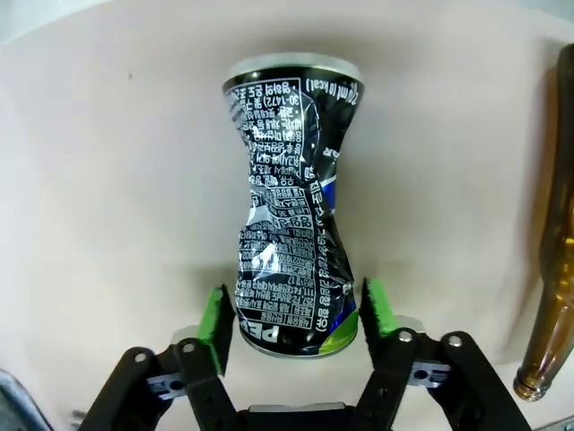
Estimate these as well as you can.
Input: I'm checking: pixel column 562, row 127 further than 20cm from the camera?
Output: no
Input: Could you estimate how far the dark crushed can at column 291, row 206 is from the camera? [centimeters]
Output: The dark crushed can at column 291, row 206 sits about 10.6cm away.
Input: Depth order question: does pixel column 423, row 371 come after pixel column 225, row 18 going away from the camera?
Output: no
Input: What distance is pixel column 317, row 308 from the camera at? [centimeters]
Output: I'd say 11.0cm.
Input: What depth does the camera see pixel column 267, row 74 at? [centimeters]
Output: Close to 8.9cm.
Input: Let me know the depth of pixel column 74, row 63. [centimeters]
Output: 13.4cm from the camera.
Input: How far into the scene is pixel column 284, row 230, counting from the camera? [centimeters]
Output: Looks like 10.9cm.
